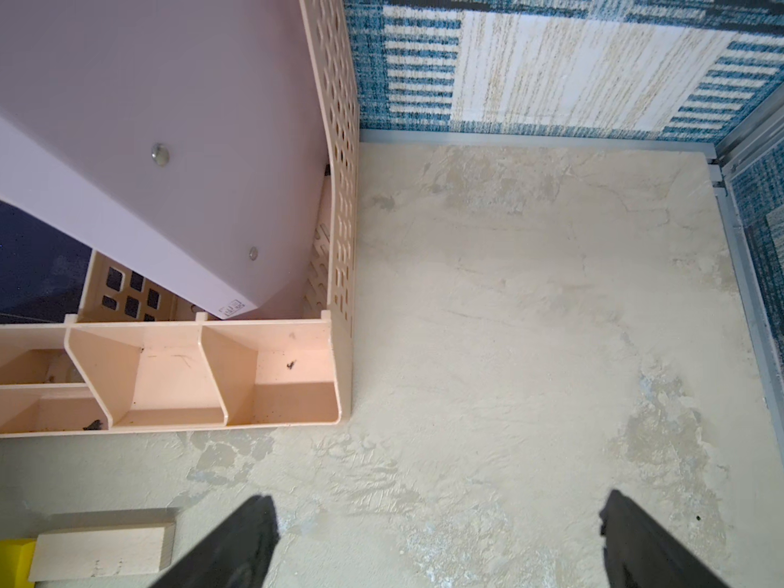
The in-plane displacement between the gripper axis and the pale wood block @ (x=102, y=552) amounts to 0.25 metres to the left and 0.17 metres down.
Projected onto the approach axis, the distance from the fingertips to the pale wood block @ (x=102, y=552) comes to 0.10 metres.
